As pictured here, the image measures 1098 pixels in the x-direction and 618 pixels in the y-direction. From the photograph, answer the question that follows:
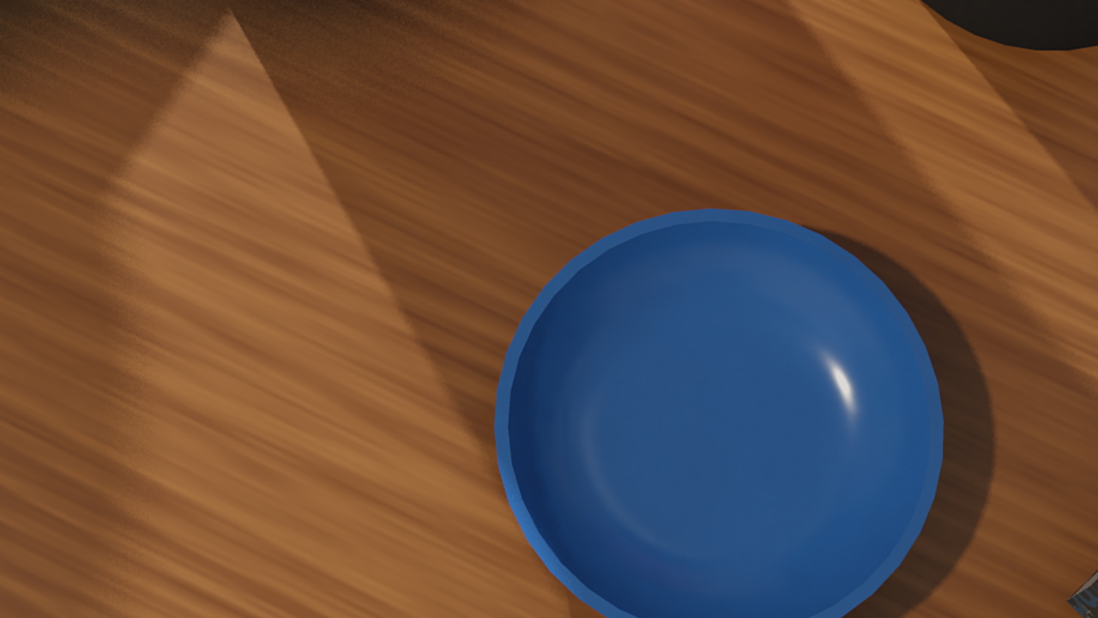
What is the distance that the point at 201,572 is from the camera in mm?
572

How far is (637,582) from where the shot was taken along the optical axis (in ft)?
1.853

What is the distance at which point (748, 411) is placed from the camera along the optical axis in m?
0.581

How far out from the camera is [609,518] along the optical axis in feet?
1.880

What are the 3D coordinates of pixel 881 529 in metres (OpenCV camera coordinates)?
(0.074, 0.049, 0.565)

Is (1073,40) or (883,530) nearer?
(883,530)

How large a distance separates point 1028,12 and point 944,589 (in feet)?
0.440

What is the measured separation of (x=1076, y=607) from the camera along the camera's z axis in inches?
22.53

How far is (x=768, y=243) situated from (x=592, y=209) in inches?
1.75

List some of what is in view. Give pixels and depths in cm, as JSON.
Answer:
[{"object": "bowl", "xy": [719, 422], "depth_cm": 58.0}]

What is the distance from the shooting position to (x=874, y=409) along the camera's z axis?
1.894 ft

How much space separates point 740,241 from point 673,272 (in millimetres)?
17

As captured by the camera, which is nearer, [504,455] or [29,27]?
[504,455]

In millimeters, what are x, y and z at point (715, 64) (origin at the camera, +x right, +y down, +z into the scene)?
(40, -58, 606)

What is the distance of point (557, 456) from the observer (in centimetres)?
57.3

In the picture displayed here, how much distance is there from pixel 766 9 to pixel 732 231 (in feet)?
0.211

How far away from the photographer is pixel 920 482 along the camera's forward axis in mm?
562
